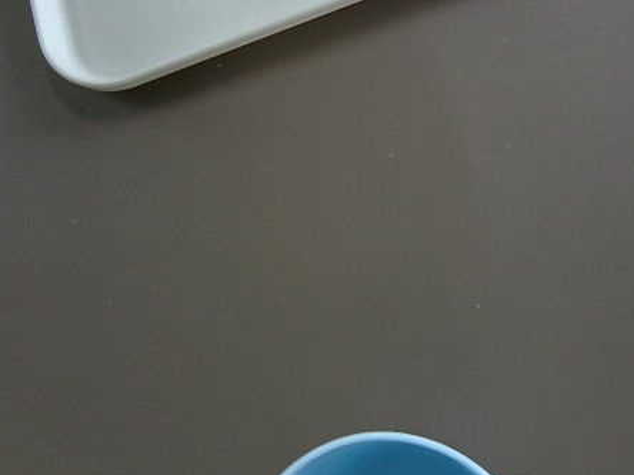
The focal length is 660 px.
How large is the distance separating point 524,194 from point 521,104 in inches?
1.46

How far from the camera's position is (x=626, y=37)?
256 mm

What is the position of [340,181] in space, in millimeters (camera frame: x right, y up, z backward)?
(10, 23, -268)

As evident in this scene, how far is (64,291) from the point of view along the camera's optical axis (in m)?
0.28

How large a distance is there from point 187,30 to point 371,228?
122 mm

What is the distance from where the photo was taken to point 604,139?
250mm

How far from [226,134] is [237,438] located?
123mm

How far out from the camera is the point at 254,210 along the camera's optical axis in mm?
272

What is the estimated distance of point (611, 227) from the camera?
0.24 metres

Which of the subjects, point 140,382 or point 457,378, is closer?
point 457,378

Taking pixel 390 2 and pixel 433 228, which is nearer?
pixel 433 228

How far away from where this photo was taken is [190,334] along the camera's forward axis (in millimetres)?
268

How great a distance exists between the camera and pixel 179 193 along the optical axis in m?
0.28

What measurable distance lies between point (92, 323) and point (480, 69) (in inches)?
7.47

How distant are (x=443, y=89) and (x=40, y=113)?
17.8cm

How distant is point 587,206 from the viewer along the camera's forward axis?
247mm

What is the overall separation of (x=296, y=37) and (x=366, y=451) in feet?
0.58

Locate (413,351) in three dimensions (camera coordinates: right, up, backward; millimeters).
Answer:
(37, -43, -249)

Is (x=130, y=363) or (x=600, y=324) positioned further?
(x=130, y=363)

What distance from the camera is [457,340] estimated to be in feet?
0.81

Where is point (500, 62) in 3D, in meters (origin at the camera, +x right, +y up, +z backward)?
(0.075, 0.072, -0.264)
